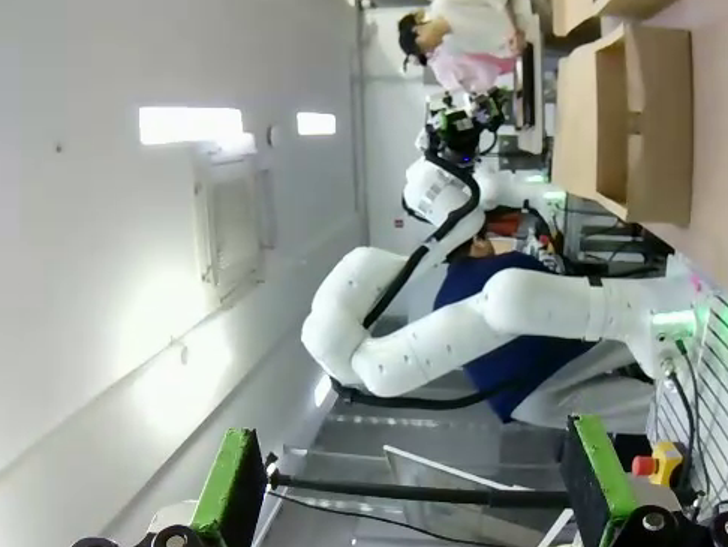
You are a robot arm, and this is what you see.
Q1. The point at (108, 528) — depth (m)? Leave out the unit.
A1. 2.002

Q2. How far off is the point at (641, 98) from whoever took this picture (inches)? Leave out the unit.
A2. 21.9

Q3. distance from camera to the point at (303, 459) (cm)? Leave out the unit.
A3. 420.5

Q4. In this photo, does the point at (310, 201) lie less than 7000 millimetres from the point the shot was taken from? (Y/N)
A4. Y

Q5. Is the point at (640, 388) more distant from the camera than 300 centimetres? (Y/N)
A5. N

